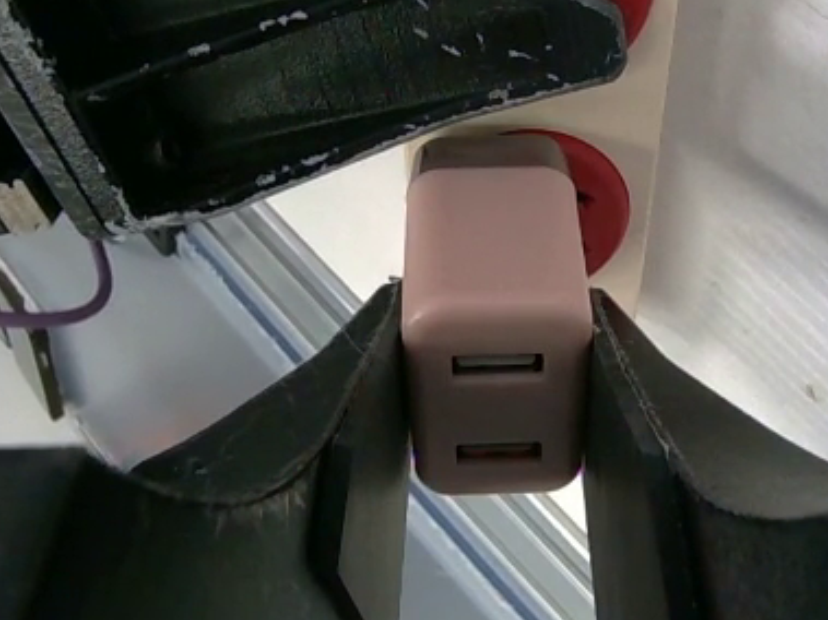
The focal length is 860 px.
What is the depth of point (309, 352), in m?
0.35
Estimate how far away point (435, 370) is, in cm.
10.2
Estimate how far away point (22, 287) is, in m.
0.70
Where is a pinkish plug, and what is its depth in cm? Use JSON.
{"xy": [490, 297], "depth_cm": 12.1}
